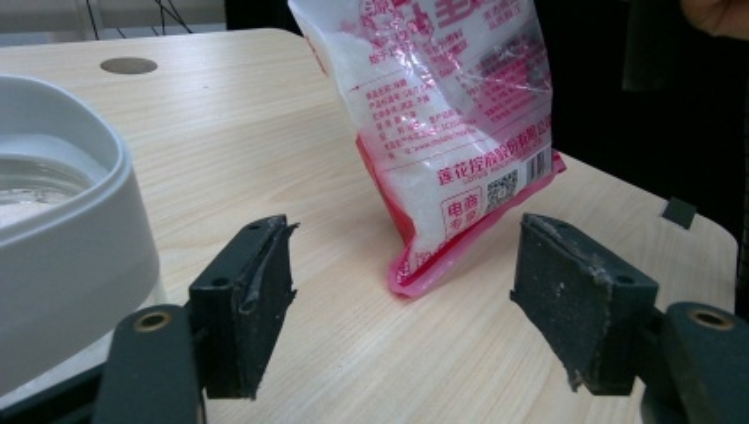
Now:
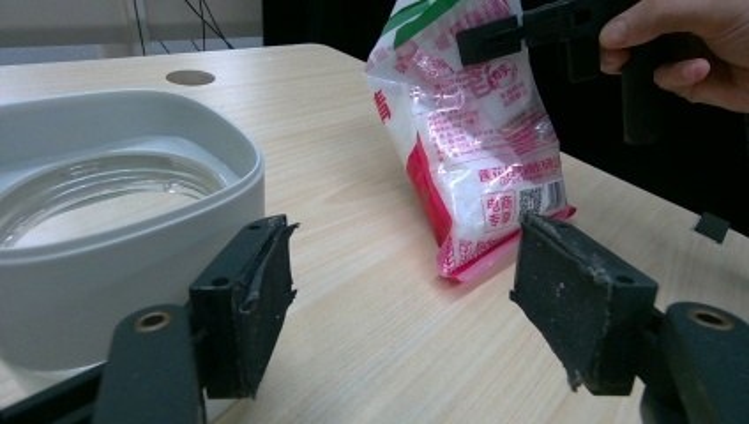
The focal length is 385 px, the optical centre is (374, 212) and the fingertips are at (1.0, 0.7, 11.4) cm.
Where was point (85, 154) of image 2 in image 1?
out of view
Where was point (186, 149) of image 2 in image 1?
[56, 149]
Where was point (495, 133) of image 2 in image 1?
[455, 114]
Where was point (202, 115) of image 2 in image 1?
[67, 107]
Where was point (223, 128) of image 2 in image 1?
[92, 122]
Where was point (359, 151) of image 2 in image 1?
[314, 142]
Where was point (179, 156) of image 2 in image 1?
[45, 159]
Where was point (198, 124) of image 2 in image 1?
[69, 120]
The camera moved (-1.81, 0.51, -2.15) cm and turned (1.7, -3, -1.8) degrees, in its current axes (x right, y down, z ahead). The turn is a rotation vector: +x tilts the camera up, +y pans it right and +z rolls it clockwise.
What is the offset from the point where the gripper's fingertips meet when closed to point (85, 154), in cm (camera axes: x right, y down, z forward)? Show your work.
In image 1: out of view, so can't triangulate
Estimated depth ≈ 12.5 cm
Right of the camera = (x - centre x) × depth / focal length = (85 - 374) × 12.5 / 385 = -9.4 cm
Down from the camera = (y - centre y) × depth / focal length = (154 - 212) × 12.5 / 385 = -1.9 cm
From the fingertips = (right, down, depth) - fingertips = (-9.4, -1.9, 12.5) - (1.0, 0.7, 11.4) = (-10.4, -2.6, 1.1) cm
If I closed now, would that point be between the fingertips? no
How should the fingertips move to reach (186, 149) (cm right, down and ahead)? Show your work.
In image 1: (56, 149)
Lens distortion: small
Without the rotation = (56, 149) rotated by (-1.7, 3, 1.8) degrees = (92, 154)
Shift in x = 92 - 186 = -94 px
Pixels from centre = 92 - 374 = -282 px
Depth = (focal length × move right - pixels from centre × move ahead) / shift = (385 × (-1.81) - (-282) × (-2.15)) / (-94) = (-696.85 - 606.3) / (-94) = -1303.15 / (-94) = 13.9 cm
Right of the camera = (x - centre x) × depth / focal length = (186 - 374) × 13.9 / 385 = -6.8 cm
Down from the camera = (y - centre y) × depth / focal length = (149 - 212) × 13.9 / 385 = -2.3 cm
From the fingertips = (right, down, depth) - fingertips = (-6.8, -2.3, 13.9) - (1.0, 0.7, 11.4) = (-7.8, -3.0, 2.5) cm
If I closed now, would that point be between the fingertips? no
